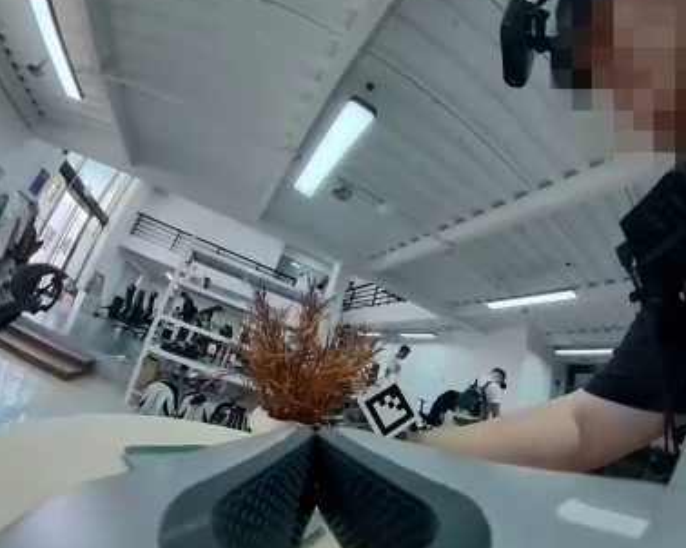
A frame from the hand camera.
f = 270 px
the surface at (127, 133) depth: 2.51 m.
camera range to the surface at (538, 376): 4.65 m.
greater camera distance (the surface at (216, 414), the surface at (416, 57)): The surface at (216, 414).
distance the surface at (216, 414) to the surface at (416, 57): 3.41 m.
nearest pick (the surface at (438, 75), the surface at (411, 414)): The surface at (411, 414).
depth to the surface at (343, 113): 1.64 m.
